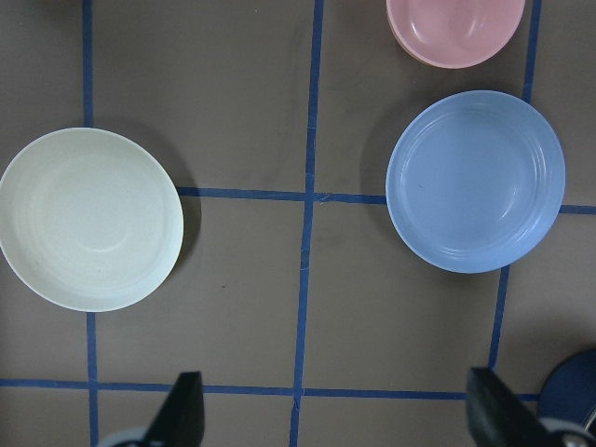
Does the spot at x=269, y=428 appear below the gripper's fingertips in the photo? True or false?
True.
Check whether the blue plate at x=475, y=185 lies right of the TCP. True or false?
True.
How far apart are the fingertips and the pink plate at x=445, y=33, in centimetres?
Distance is 42.5 centimetres.
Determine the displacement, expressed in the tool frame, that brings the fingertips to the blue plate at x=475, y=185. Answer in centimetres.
It's 18.7 centimetres right, 6.3 centimetres up and 34.4 centimetres forward in the gripper's frame.
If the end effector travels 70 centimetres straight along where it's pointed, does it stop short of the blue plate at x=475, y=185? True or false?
False.
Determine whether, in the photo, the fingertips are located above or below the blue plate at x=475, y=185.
In the photo, the fingertips are below the blue plate at x=475, y=185.
